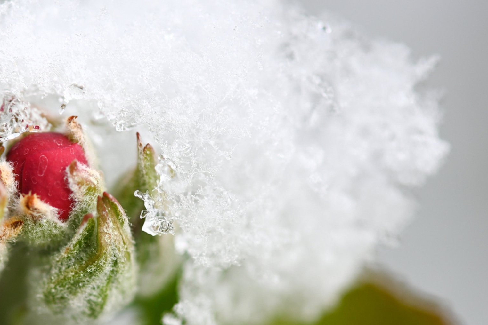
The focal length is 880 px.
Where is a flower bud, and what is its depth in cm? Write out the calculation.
Location: (146, 243)
Opposite edges: (137, 133), (157, 292)
Apparent span = sqrt((157 - 137)^2 + (292 - 133)^2) = 160 px
Actual span: about 1.2 cm
Distance = focal length * actual span / apparent span = 880 * 1.2 / 160 = 6.6 cm
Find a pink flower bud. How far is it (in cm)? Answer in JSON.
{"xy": [46, 168], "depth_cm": 5.6}
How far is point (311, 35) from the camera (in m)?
0.071
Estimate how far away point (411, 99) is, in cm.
7.9
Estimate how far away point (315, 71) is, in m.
0.070
